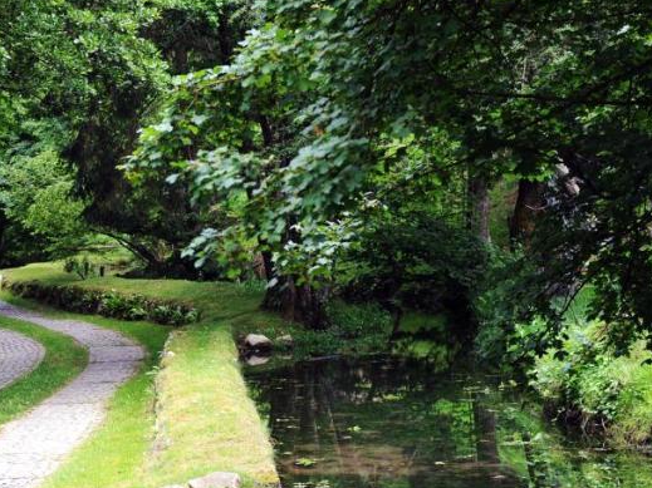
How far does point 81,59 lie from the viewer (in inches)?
832

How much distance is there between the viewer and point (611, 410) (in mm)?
17740

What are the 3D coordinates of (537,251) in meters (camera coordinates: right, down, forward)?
(1.77, 0.08, 9.52)

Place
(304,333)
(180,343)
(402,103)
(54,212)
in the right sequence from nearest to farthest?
(402,103), (180,343), (304,333), (54,212)

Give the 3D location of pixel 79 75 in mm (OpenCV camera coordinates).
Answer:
(-5184, -3539, 22560)

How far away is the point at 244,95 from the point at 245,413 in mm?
9041

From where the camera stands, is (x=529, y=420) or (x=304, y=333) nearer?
(x=529, y=420)

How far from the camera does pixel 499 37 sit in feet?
30.3

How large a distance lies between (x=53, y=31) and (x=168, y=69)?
26.4 ft

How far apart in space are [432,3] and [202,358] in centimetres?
1531

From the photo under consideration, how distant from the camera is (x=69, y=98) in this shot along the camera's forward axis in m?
25.5

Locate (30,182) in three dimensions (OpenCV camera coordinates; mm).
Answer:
(-11667, -2457, 41931)

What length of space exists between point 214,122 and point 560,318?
3.32 metres

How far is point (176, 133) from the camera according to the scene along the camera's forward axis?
8.69 metres

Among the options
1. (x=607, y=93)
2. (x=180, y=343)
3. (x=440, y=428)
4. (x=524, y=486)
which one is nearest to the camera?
(x=607, y=93)

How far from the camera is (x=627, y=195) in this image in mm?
8735

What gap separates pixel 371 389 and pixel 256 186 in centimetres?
1592

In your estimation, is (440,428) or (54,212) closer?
(440,428)

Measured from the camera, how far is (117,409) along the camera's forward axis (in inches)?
738

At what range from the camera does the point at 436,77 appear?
8.16 m

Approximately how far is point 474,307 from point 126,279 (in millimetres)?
15903

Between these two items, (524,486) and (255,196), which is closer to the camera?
(255,196)

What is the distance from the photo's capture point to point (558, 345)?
961cm
